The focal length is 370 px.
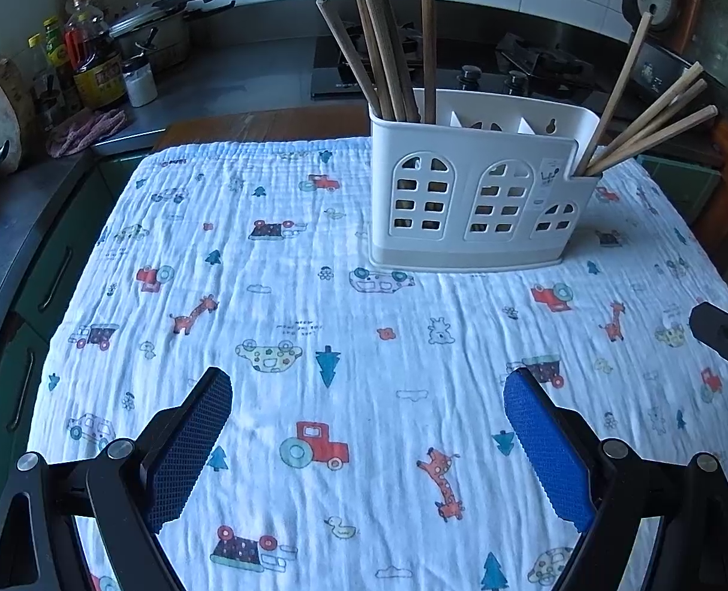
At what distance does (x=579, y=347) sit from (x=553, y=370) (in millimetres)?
35

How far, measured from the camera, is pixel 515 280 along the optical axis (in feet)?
1.04

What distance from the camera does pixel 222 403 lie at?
0.11m

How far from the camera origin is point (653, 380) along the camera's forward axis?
0.25m

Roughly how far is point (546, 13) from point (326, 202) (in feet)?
3.43

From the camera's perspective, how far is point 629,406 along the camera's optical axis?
237 mm

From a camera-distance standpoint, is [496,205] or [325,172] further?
[325,172]

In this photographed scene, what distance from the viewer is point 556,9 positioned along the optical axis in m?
0.76

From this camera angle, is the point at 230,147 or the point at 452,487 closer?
the point at 452,487

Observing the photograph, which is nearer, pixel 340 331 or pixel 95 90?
pixel 340 331

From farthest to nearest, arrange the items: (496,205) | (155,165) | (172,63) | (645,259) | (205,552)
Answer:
(172,63) > (155,165) > (645,259) > (496,205) > (205,552)

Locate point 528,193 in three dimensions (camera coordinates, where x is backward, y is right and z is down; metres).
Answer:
(-0.253, 0.124, -0.076)

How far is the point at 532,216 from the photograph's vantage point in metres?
0.27

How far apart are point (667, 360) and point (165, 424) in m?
0.38

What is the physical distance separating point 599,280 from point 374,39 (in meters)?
0.30

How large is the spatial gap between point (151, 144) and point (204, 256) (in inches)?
15.29

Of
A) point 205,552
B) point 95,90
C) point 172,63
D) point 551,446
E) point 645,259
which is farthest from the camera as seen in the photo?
point 172,63

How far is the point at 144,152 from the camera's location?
0.56 metres

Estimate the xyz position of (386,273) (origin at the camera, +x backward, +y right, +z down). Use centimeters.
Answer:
(-32.2, 2.0, -2.0)

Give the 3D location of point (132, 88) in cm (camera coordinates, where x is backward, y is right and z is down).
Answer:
(-56.0, -47.9, -41.4)

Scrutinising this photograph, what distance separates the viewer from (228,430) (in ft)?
0.78

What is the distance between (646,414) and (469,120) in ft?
0.95

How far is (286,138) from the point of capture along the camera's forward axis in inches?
18.16
